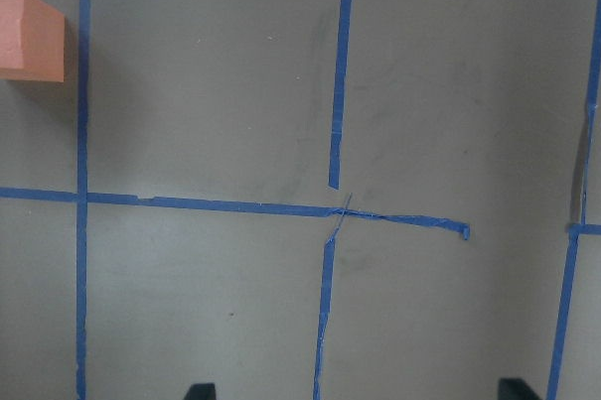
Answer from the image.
Still short of the orange block after the jaws advance 0.4 metres straight ahead? Answer yes or no.
no
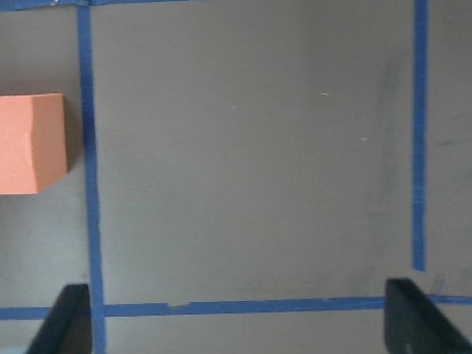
Still short of the orange block after the jaws advance 0.1 metres straight ahead? Answer yes or no.
yes
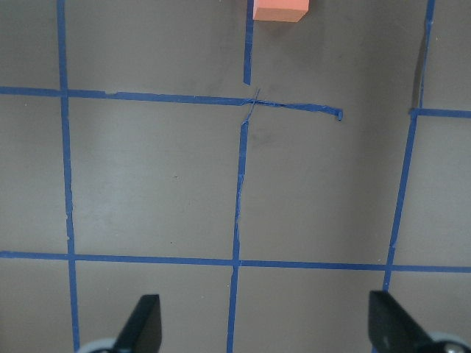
Still short of the orange block after the jaws advance 0.5 metres straight ahead? Answer yes or no.
no
